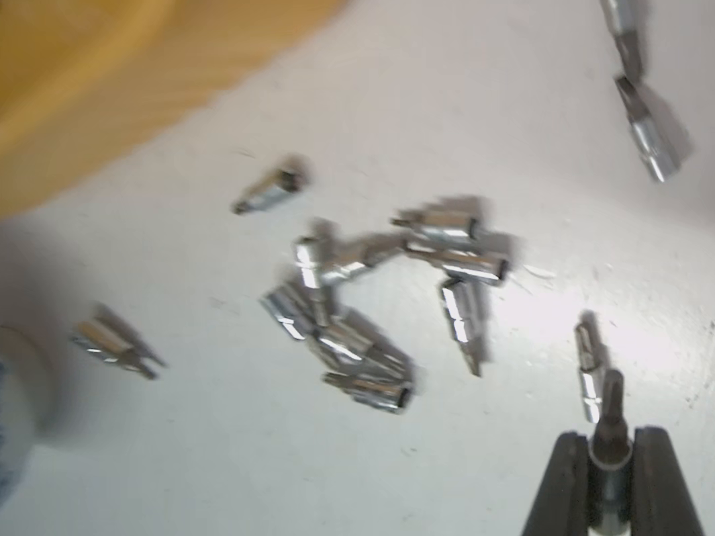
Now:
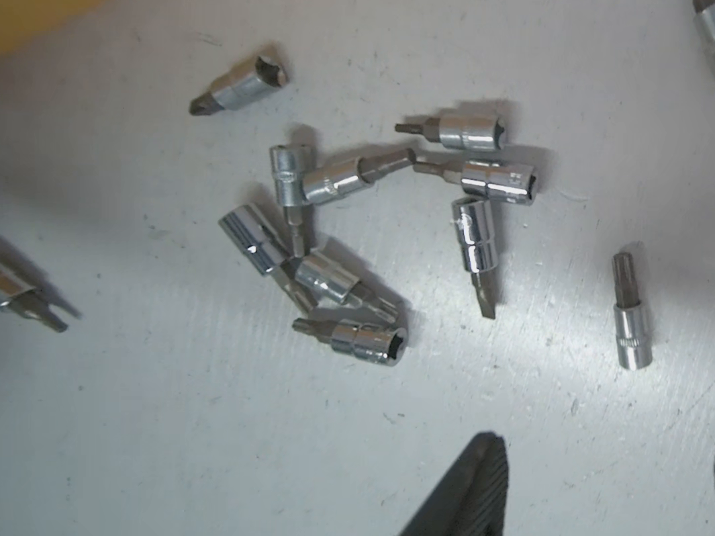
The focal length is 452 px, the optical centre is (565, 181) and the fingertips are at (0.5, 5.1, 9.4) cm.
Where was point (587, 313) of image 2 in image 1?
[558, 372]
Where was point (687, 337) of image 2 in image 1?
[645, 392]
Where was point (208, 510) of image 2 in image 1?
[271, 519]
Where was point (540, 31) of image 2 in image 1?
[502, 138]
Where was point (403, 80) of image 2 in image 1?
[396, 181]
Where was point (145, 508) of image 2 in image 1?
[224, 515]
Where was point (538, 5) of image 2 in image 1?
[500, 117]
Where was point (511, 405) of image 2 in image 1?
[501, 444]
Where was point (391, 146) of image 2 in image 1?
[391, 235]
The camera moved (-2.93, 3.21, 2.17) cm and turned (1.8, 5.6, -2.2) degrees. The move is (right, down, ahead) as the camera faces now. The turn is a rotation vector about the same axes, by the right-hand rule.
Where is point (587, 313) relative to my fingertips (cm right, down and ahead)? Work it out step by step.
Same point in image 1: (558, 372)
Lens distortion: small
Without the rotation = (558, 372) rotated by (-1.8, -5.6, 2.2) degrees = (505, 389)
Disparity in x = 505 − 587 = -82 px
Pixels from centre = 505 − 565 = -60 px
Depth = (focal length × move right − pixels from centre × move ahead) ÷ disparity = (452 × (-2.93) − (-60) × 2.17) ÷ (-82) = (-1324.36 − (-130.2)) ÷ (-82) = -1194.16 ÷ (-82) = 14.6 cm
Right of the camera ≈ 0.7 cm
Down from the camera ≈ 3.9 cm
Offset = (right, down, depth) − fingertips = (0.7, 3.9, 14.6) − (0.5, 5.1, 9.4) = (0.2, -1.2, 5.2) cm
Between the fingers? no
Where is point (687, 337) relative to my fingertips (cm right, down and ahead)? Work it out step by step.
Same point in image 1: (645, 392)
Lens distortion: small
Without the rotation = (645, 392) rotated by (-1.8, -5.6, 2.2) degrees = (593, 409)
Disparity in x = 593 − 687 = -94 px
Pixels from centre = 593 − 565 = 28 px
Depth = (focal length × move right − pixels from centre × move ahead) ÷ disparity = (452 × (-2.93) − 28 × 2.17) ÷ (-94) = (-1324.36 − 60.76) ÷ (-94) = -1385.12 ÷ (-94) = 14.7 cm
Right of the camera ≈ 4.0 cm
Down from the camera ≈ 4.7 cm
Offset = (right, down, depth) − fingertips = (4.0, 4.7, 14.7) − (0.5, 5.1, 9.4) = (3.5, -0.4, 5.3) cm
Between the fingers? no
